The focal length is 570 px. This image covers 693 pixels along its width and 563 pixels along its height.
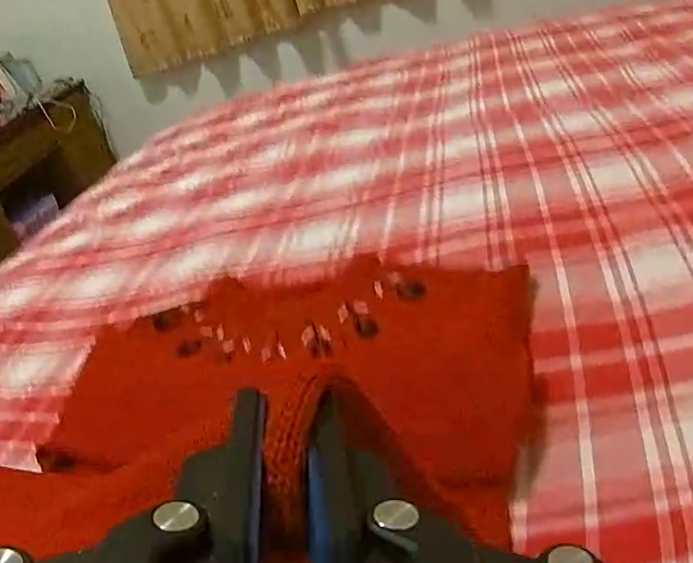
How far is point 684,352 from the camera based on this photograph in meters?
0.331

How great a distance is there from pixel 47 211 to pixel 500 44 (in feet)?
6.380

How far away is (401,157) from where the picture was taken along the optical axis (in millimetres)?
764

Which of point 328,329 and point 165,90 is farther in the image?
point 165,90

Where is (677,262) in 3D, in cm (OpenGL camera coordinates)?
(26.8, 1.3, -40.2)

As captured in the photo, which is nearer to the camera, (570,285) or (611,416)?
(611,416)

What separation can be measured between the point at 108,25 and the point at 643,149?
243.7cm

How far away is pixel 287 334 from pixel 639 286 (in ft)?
0.975

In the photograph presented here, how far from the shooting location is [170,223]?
2.734 ft

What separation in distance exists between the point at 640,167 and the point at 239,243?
0.473 meters

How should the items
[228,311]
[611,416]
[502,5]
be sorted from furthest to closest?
[502,5], [228,311], [611,416]

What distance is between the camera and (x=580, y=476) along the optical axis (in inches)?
11.41

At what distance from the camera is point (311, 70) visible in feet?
7.386

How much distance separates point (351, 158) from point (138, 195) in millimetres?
452

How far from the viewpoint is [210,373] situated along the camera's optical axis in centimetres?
47.6

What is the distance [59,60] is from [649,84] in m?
2.621

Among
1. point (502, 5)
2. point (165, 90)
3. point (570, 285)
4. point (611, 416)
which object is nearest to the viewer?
point (611, 416)

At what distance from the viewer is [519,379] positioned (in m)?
0.349

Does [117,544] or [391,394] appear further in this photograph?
[391,394]

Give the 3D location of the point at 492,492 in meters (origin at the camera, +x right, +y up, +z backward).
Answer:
(0.083, -0.117, -0.295)

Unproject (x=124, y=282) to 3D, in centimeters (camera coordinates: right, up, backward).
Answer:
(-28.7, -0.3, -70.0)

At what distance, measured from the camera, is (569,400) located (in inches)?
13.32

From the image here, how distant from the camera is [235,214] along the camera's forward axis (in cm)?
77.2
